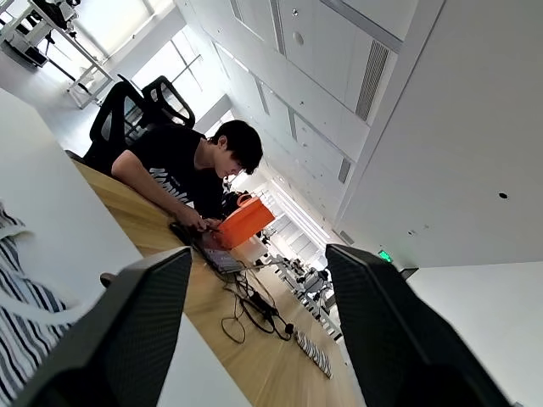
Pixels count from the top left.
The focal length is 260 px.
What's the camera's distance to point (x=47, y=231)? Tell me briefly. Answer: I'd say 384 millimeters.
What's the as-the-crow-flies distance from point (x=382, y=301) to point (x=47, y=231)? Tell me briefly. Answer: roughly 481 millimeters
How far is point (x=216, y=273) from me, looking through this camera? Tell me briefly. Answer: Roughly 834 millimeters from the viewpoint.
Answer this for the image: point (x=112, y=185) closer to the camera than point (x=58, y=193)? Answer: No.
How much distance separates the camera from point (x=128, y=280)? Tell me briefly. Answer: About 68 millimeters from the camera.
Report the depth value at point (x=86, y=177). Tell me briefly. Answer: Maybe 628 millimeters.
distance from camera to point (x=382, y=301)? Tell me briefly. Answer: Somewhere near 64 millimeters.
